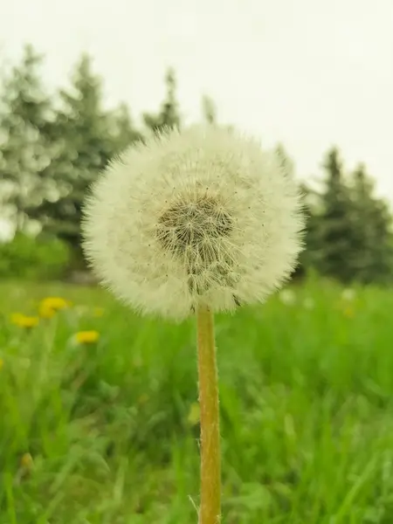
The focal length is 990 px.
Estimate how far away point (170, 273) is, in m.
0.223
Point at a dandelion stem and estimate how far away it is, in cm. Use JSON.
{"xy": [209, 420], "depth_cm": 21.3}
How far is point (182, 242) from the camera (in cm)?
22.4
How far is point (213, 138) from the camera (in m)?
0.233
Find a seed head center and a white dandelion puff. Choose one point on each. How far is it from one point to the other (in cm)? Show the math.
Seed head center: pixel (193, 225), depth ≈ 22.1 cm
White dandelion puff: pixel (193, 224), depth ≈ 22.1 cm
Gap in the image plane ≈ 0.0 cm
Depth gap = 22.1 - 22.1 = 0.0 cm
Distance = √(gap in the image plane² + depth gap²) = √(0.0² + 0.0²) = 0.0 cm
